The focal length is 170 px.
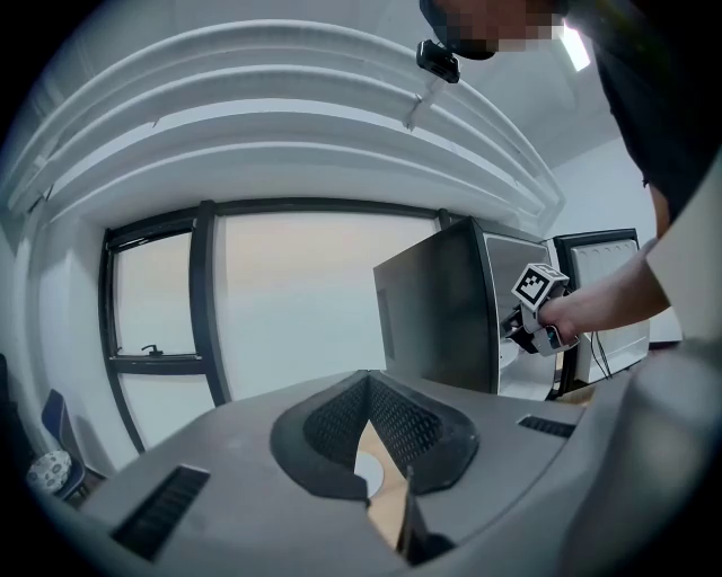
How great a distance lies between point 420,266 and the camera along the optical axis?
311 mm

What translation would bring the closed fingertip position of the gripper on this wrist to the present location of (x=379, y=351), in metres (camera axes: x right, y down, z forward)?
(0.083, 0.328, 0.880)

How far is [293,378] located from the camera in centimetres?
82.3

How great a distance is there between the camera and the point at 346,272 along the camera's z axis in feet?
3.253

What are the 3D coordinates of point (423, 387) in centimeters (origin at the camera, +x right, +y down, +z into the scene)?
(3.3, 5.5, 8.4)

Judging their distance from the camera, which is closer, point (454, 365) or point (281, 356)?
point (454, 365)

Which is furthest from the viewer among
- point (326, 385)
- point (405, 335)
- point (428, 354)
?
point (405, 335)

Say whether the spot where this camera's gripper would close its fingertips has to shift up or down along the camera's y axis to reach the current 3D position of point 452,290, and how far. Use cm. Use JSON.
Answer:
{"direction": "up", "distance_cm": 5.0}

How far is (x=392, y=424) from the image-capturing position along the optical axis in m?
0.082

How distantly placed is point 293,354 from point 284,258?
0.525m

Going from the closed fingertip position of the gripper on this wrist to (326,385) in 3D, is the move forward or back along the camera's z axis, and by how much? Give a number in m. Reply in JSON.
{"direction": "back", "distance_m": 0.024}

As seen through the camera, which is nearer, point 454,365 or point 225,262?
point 454,365

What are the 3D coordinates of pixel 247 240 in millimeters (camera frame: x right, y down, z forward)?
(-655, -266, 831)

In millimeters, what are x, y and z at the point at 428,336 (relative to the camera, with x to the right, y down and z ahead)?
(121, 93, 308)

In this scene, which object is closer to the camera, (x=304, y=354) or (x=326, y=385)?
(x=326, y=385)

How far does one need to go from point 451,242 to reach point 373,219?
0.954 meters

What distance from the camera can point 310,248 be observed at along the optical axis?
941 millimetres

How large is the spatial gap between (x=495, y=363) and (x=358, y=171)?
3.144ft

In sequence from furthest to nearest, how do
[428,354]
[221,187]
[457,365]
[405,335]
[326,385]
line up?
1. [221,187]
2. [405,335]
3. [428,354]
4. [457,365]
5. [326,385]

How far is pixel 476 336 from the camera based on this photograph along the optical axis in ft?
0.690

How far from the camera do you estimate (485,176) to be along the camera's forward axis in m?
1.111

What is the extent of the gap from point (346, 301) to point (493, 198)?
5.198ft

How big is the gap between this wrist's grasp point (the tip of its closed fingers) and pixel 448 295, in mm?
196

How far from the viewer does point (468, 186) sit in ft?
3.618

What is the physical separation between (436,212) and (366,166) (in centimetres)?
76.8

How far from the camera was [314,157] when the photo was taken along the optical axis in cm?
69.5

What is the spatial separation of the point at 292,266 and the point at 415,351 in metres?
0.789
